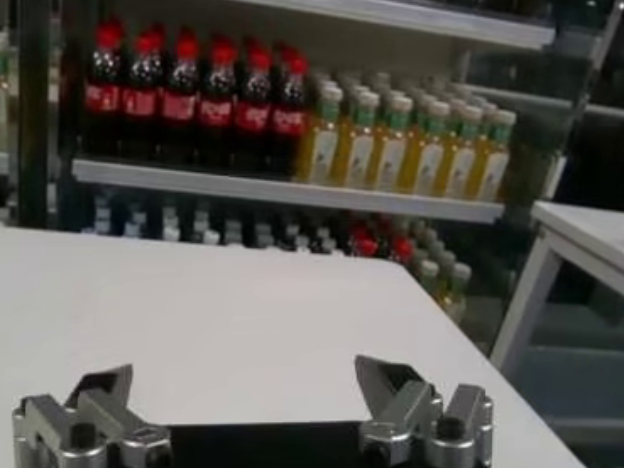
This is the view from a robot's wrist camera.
Using depth, how far is the point at <452, 19> from the point at <220, 76>? [centimeters] Leave out the unit.
44.3
What distance is the point at <452, 19> from the camera at? [centimeters] Leave out the unit.
109.5
What's the camera's distance to the point at <279, 294>? [centimeters] Leave out the unit.
53.6
Where along the depth axis is the point at <399, 132>, counting from the camera? [centimeters] Leave out the unit.
114.9
which of the point at <220, 76> and the point at <340, 215> does the camera see from farther away
point at <340, 215>
